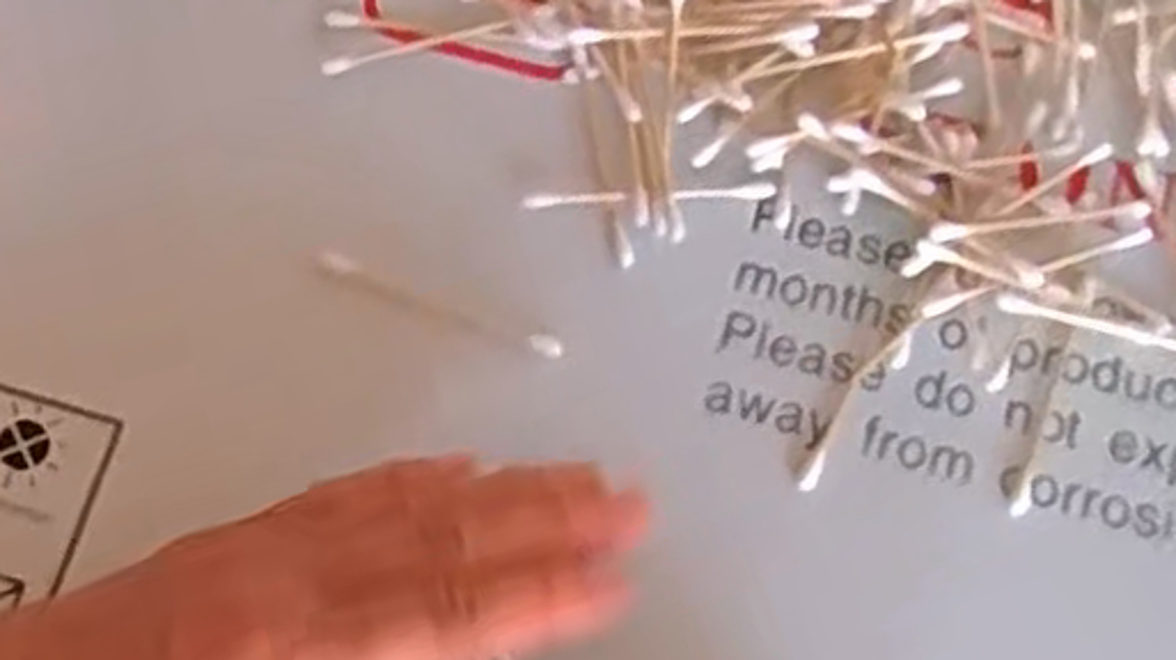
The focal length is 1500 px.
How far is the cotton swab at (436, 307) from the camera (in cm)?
41.3
